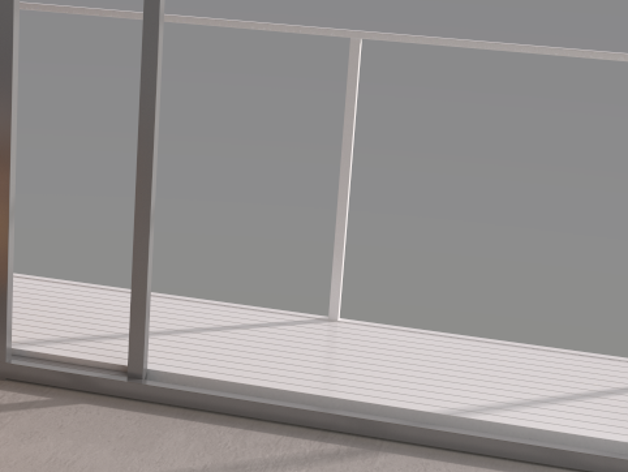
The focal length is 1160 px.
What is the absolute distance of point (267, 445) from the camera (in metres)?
3.20

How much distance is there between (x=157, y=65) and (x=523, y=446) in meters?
1.46

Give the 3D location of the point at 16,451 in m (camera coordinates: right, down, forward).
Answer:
(-0.78, 0.56, 3.04)

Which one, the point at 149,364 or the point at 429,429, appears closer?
the point at 429,429

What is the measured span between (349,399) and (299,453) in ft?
0.89

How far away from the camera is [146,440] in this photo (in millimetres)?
3170

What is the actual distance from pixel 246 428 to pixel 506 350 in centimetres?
104

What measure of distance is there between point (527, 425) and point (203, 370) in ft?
3.15

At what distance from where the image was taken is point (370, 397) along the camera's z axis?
339 centimetres

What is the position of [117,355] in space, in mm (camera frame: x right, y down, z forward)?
(-604, 366, 3568)

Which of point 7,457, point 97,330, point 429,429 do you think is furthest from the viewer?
point 97,330

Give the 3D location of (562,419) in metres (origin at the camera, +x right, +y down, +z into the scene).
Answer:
(0.71, 0.52, 3.34)

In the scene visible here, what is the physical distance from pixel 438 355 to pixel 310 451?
767 mm

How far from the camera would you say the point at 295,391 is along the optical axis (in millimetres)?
3392

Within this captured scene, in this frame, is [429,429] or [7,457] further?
[429,429]

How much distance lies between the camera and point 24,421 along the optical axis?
322 centimetres

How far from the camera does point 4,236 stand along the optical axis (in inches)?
134

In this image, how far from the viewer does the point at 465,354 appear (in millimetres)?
3824

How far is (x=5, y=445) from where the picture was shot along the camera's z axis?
10.1 feet

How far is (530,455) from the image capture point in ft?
10.5

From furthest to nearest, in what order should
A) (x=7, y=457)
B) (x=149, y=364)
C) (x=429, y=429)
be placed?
1. (x=149, y=364)
2. (x=429, y=429)
3. (x=7, y=457)

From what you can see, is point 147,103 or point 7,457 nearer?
point 7,457

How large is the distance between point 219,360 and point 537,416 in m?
0.97
